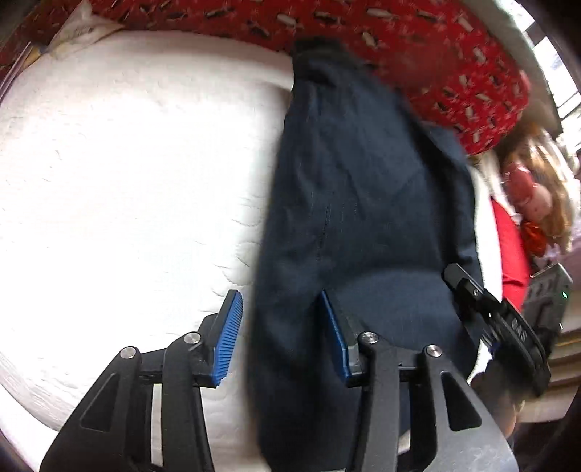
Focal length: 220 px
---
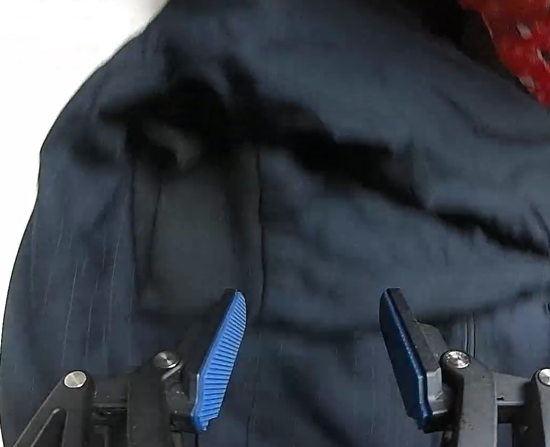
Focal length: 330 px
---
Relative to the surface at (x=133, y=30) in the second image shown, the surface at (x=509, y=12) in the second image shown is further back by 82 mm.
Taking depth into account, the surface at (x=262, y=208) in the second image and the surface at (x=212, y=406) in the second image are 95 mm apart.
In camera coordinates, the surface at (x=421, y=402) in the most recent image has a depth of 62 mm.
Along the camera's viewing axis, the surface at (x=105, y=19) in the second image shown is 175 mm out.
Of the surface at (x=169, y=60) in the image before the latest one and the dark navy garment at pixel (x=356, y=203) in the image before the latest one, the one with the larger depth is the surface at (x=169, y=60) in the image before the latest one.
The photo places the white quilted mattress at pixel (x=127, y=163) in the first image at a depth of 158 mm.
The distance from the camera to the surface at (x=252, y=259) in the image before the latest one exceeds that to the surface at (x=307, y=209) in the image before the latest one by 36 mm.
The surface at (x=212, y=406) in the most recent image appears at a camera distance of 74 mm.
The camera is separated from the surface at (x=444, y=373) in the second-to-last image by 50 mm.
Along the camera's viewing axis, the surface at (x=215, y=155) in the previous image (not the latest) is 185 mm out.
